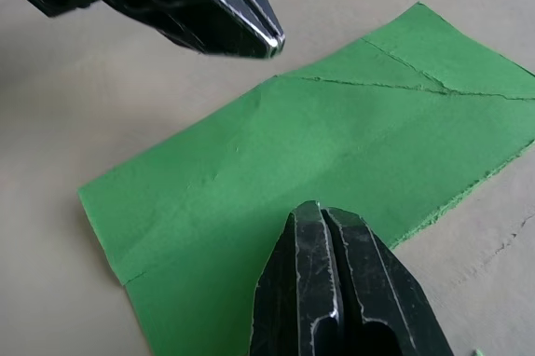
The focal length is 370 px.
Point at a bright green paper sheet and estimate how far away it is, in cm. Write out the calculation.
Location: (386, 130)
Endpoints: (127, 291), (519, 67)
Apparent size = sqrt((519 - 127)^2 + (291 - 67)^2) = 451 px
Physical size ≈ 14.9 cm
Distance = focal length * physical size / apparent size = 370 * 14.9 / 451 = 12.2 cm
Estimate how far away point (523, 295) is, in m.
0.088
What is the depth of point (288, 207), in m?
0.109
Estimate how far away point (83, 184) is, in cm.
13.1
